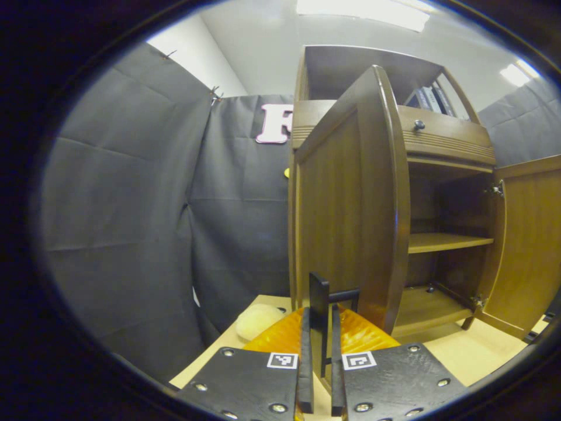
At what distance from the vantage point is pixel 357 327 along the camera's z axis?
0.292 feet

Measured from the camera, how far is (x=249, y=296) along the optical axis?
0.979 metres

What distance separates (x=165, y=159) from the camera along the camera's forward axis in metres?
0.816

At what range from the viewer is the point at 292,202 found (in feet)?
1.337

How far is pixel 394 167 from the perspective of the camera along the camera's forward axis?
0.108 metres

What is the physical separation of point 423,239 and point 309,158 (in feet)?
1.487

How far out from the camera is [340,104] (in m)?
0.185

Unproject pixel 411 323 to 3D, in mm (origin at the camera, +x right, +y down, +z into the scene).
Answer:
(391, 416, 381)

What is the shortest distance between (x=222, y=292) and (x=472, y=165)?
1.291 metres

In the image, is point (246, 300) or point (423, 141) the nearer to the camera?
point (423, 141)

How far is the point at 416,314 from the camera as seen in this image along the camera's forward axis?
0.417 meters

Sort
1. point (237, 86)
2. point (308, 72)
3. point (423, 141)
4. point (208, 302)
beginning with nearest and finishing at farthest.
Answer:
1. point (423, 141)
2. point (308, 72)
3. point (208, 302)
4. point (237, 86)

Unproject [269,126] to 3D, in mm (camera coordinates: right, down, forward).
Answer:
(-97, -619, 1115)

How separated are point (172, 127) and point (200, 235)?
72.0 cm

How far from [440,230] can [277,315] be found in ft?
2.563

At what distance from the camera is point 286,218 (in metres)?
1.031

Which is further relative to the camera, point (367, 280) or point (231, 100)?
point (231, 100)

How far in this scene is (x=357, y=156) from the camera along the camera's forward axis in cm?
16.0

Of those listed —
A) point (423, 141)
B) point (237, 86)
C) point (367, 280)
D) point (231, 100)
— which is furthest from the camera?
point (237, 86)

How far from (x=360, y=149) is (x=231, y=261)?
984 mm

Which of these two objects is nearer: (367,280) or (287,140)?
(367,280)

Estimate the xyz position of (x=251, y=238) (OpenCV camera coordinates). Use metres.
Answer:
(-0.162, 0.171, 1.011)

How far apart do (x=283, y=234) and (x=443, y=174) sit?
83.3 centimetres
